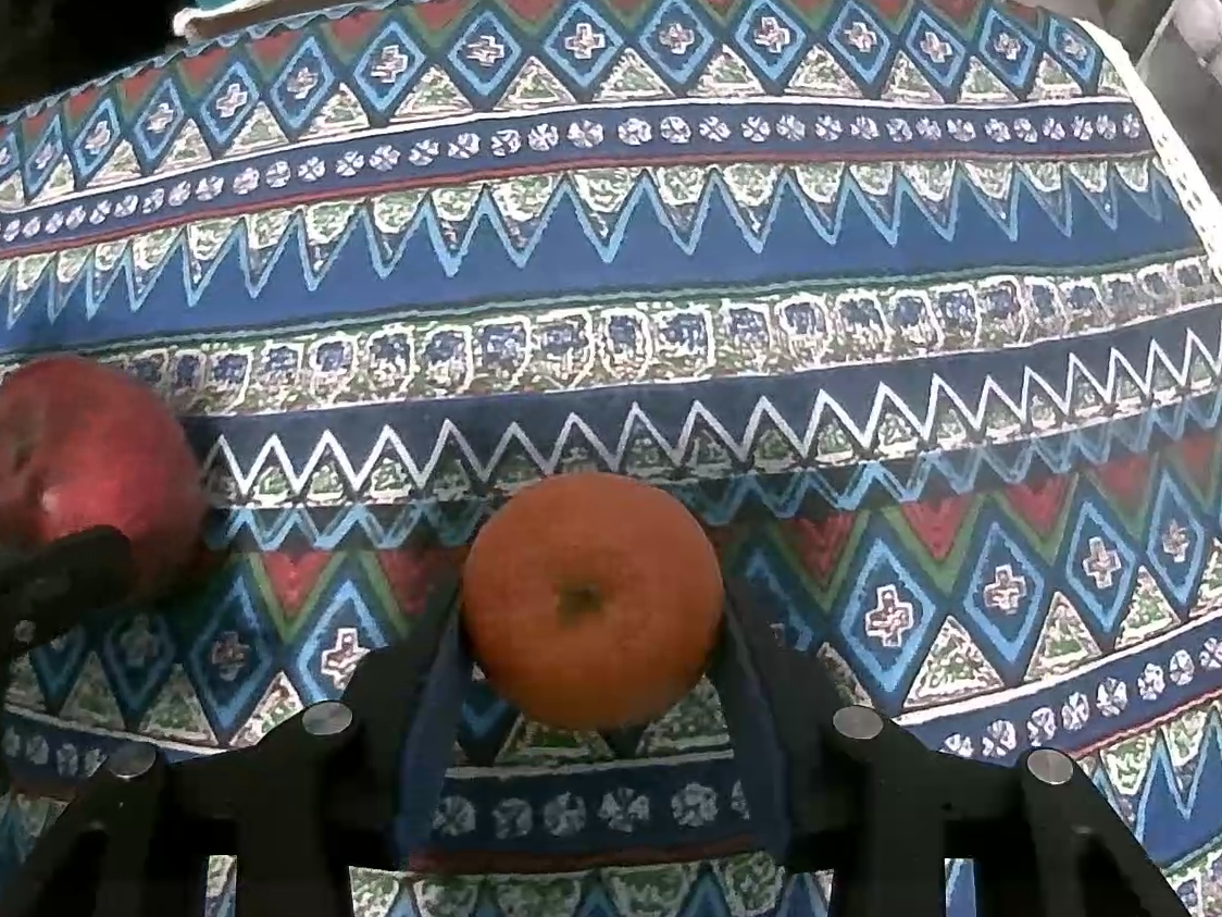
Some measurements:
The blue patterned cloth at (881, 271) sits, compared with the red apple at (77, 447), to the right in the photo.
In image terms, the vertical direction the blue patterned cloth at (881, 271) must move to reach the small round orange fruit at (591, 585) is down.
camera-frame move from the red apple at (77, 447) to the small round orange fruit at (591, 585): 4.8 inches to the right, 0.7 inches down and 1.4 inches back
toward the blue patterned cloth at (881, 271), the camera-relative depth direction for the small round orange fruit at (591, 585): farther
